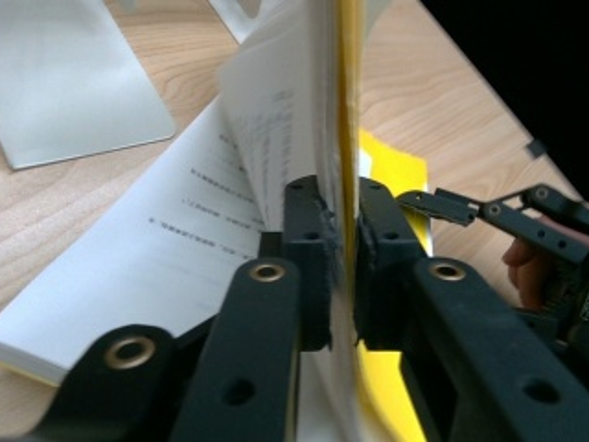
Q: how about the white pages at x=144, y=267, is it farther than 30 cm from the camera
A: no
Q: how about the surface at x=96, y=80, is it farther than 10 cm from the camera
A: yes
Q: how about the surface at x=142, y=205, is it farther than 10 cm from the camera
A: yes
